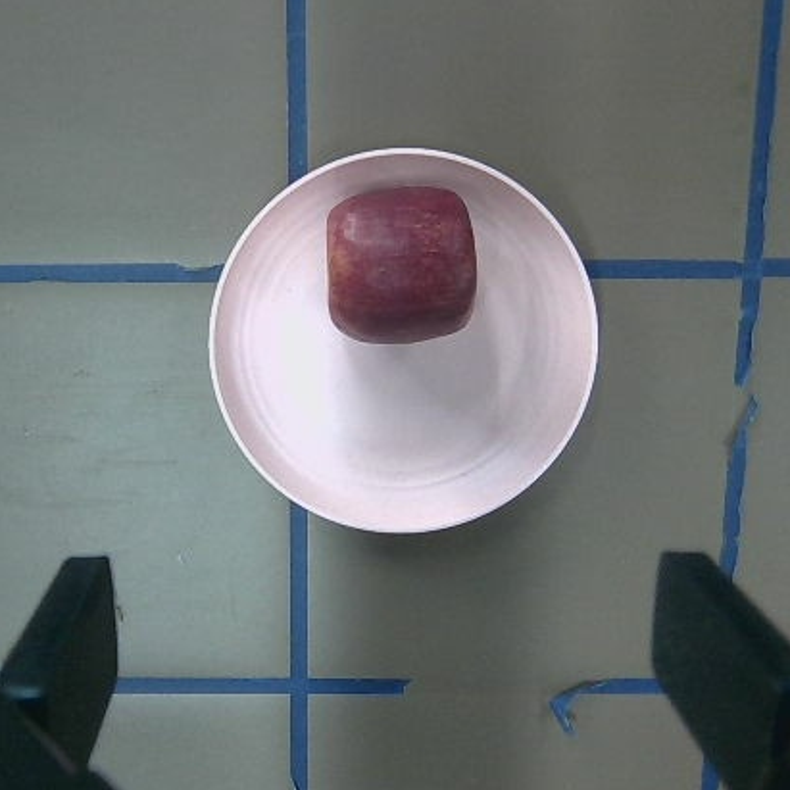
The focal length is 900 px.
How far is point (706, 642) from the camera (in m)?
0.125
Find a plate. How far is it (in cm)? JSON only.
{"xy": [398, 450], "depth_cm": 48.6}
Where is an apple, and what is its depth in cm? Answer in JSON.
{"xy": [398, 264], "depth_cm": 39.5}
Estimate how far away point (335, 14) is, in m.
0.454
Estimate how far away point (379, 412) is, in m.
0.483
